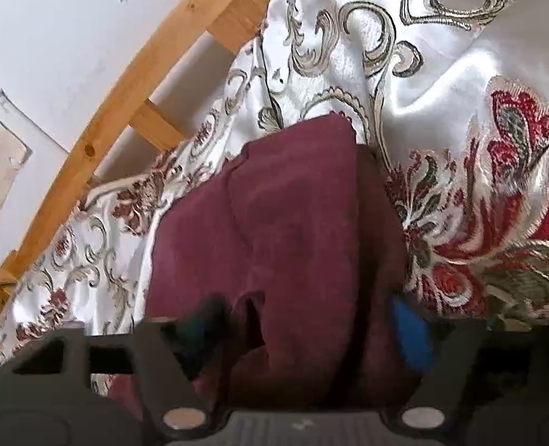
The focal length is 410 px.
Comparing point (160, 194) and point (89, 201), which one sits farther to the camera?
point (89, 201)

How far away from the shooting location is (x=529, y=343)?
0.224 feet

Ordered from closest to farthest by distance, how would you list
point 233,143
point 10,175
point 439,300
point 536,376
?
point 536,376, point 439,300, point 233,143, point 10,175

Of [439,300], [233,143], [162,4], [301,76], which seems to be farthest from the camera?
[162,4]

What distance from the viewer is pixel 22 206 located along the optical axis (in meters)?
0.752

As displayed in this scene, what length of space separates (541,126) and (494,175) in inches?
0.81

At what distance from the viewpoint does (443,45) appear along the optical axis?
6.55 inches

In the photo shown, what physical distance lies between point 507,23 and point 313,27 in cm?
20.0

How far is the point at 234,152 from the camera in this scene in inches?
13.44

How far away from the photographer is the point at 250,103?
35.1cm

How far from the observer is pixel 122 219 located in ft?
1.941

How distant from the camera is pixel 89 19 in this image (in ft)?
1.798

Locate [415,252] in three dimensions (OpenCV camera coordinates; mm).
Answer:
(54, 12, 151)

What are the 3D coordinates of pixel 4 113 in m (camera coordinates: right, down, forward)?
(-0.525, -0.201, 0.636)

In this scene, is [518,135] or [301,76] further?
[301,76]

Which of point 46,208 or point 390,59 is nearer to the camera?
point 390,59

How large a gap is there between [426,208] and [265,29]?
1.080 feet

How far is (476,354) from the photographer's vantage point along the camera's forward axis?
0.223 ft

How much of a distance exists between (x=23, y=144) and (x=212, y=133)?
46.3cm

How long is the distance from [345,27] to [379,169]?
0.120 meters

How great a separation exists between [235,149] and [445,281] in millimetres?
242

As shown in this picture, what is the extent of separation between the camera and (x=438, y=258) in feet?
0.463

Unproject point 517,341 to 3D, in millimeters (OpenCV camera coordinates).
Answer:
(49, 25, 70)
